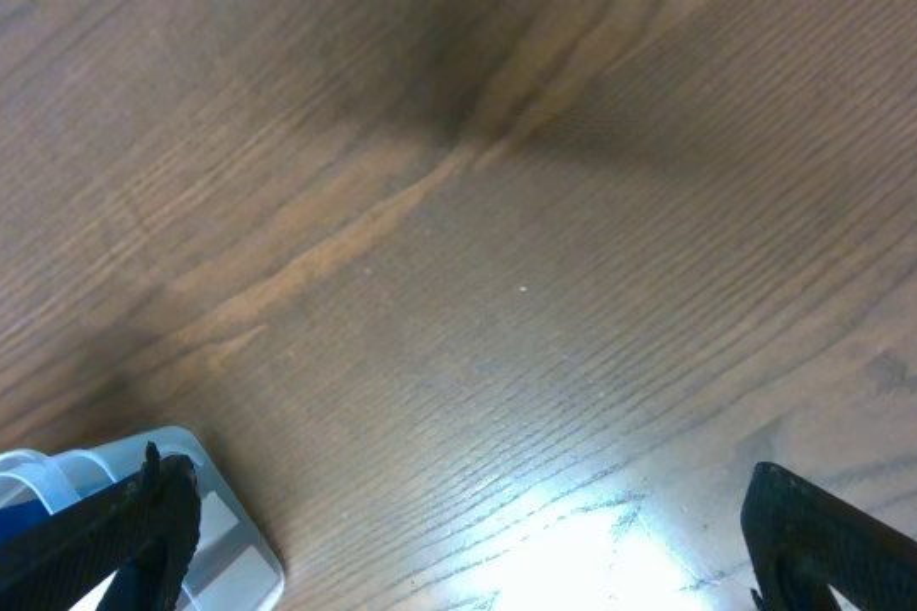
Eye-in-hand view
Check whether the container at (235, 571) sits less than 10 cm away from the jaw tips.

No

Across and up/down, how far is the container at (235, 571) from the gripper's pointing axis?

Left 11.7 cm, down 16.2 cm

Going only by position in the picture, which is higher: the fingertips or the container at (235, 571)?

The fingertips

